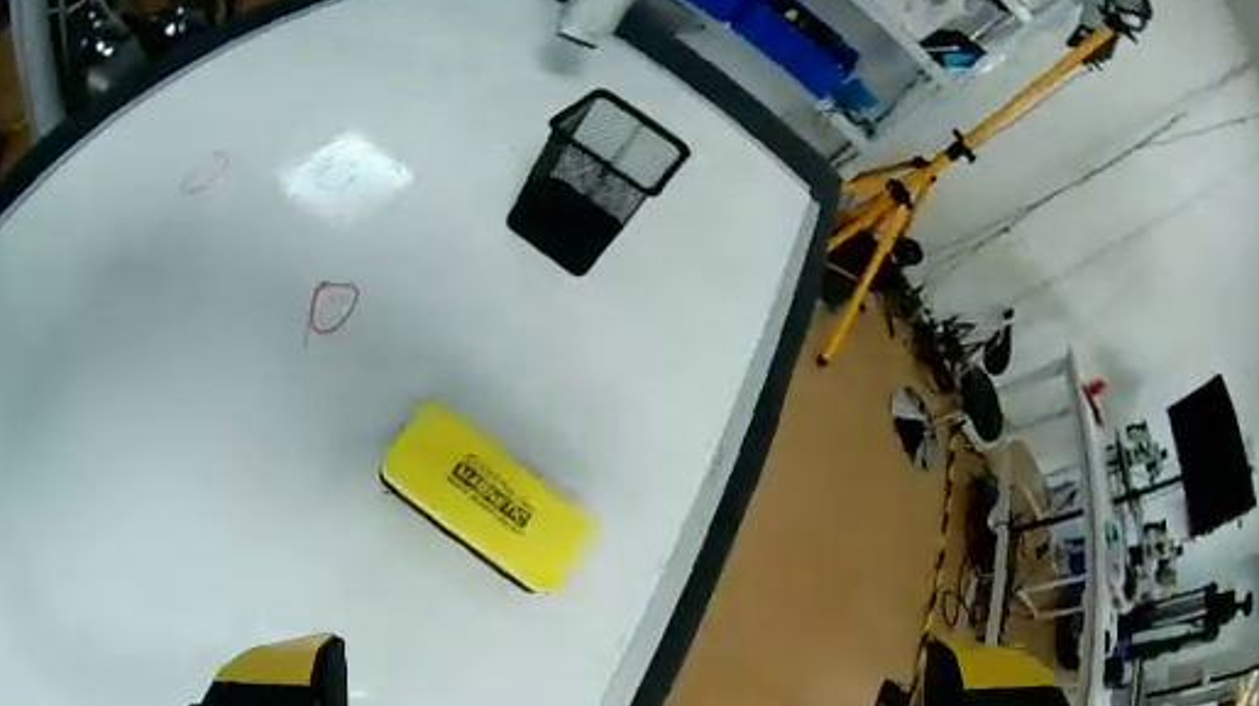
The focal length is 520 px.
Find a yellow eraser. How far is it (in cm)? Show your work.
Position in the image: (446, 467)
Opposite edges: (402, 435), (576, 566)
Apparent span = sqrt((576 - 402)^2 + (566 - 435)^2) = 218 px
True span: about 11.0 cm
Depth = focal length * true span / apparent span = 520 * 11.0 / 218 = 26.2 cm
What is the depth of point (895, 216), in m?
1.550
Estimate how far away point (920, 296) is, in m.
2.319
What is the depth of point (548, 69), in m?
0.429
